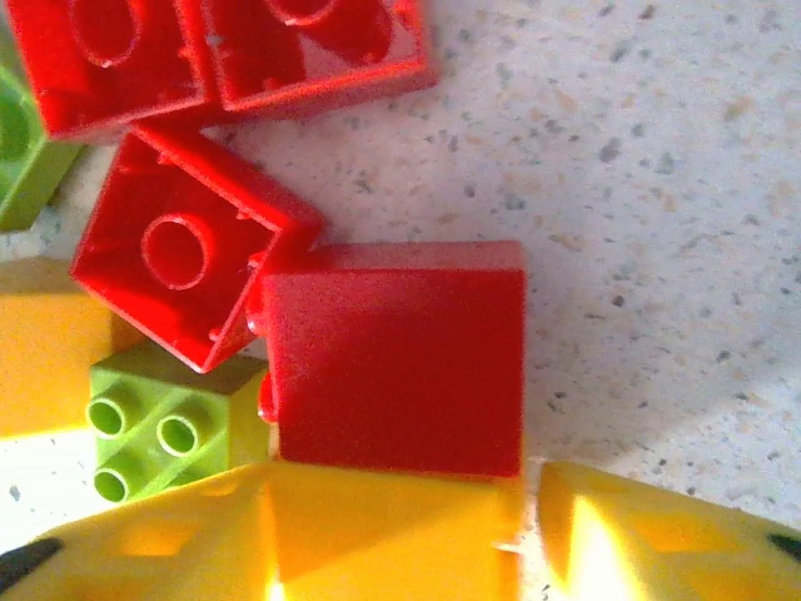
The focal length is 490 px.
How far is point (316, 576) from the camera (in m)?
0.08
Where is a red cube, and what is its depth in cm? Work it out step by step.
Position in the image: (396, 338)
Opposite edges: (268, 353), (523, 359)
Apparent size = √((523 − 268)² + (359 − 353)²) = 255 px
True size ≈ 3.8 cm
Distance from the camera = focal length × true size ÷ apparent size = 490 × 3.8 ÷ 255 = 7.3 cm
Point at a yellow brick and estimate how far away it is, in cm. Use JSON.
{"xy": [56, 331], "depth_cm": 9.7}
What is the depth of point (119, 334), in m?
0.11
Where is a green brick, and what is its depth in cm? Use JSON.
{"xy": [173, 426], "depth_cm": 9.7}
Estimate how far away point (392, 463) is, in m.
0.08
